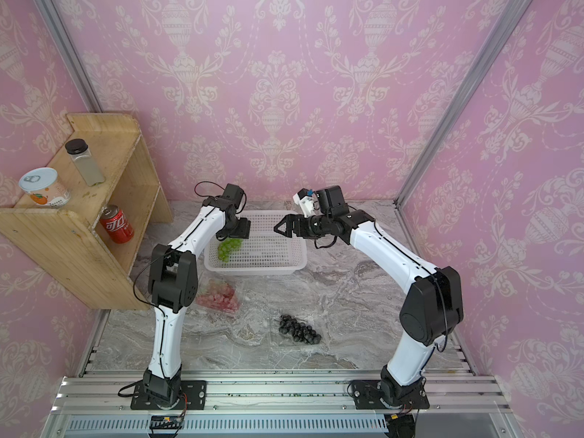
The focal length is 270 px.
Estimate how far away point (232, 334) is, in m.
0.867
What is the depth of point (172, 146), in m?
1.044
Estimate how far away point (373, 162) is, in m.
1.101
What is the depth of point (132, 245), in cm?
82.6
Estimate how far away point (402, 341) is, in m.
0.588
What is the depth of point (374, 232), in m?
0.594
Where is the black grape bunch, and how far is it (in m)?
(300, 332), 0.835 m
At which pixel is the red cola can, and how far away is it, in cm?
(120, 230), 77.4 cm
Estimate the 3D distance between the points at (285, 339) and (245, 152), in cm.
69.3
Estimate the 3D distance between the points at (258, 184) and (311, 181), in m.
0.234
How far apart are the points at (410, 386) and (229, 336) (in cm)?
50.2
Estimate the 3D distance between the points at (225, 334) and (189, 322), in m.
0.126
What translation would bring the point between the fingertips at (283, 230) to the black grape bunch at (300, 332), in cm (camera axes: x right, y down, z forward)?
4.9, 31.3, -3.0
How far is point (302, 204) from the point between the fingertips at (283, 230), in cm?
10.9
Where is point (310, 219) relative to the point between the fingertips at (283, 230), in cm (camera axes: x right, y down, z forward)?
6.6, -3.2, -9.7
